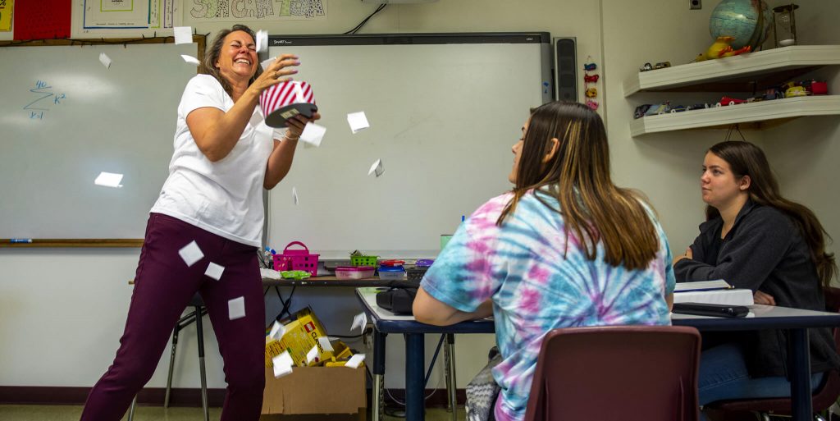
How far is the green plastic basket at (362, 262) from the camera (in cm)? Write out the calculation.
Edges: (350, 260), (378, 261)
True size ≈ 14.5 cm
Size in the image = sqrt((378 - 350)^2 + (261 - 260)^2) = 28 px
Focal length ≈ 590 px
Depth = focal length * true size / size in the image = 590 * 14.5 / 28 = 305.5 cm
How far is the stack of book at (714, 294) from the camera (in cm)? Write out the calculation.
Edges: (674, 290), (753, 293)
True size ≈ 19.5 cm
Size in the image = sqrt((753 - 674)^2 + (293 - 290)^2) = 79 px
Depth = focal length * true size / size in the image = 590 * 19.5 / 79 = 145.6 cm
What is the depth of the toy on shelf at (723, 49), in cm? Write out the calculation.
Edges: (695, 58), (751, 48)
True size ≈ 28.2 cm
Size in the image = sqrt((751 - 695)^2 + (58 - 48)^2) = 57 px
Depth = focal length * true size / size in the image = 590 * 28.2 / 57 = 291.9 cm
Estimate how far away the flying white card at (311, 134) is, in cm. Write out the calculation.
Edges: (317, 124), (308, 144)
True size ≈ 5.9 cm
Size in the image = sqrt((317 - 308)^2 + (144 - 124)^2) = 22 px
Depth = focal length * true size / size in the image = 590 * 5.9 / 22 = 158.2 cm
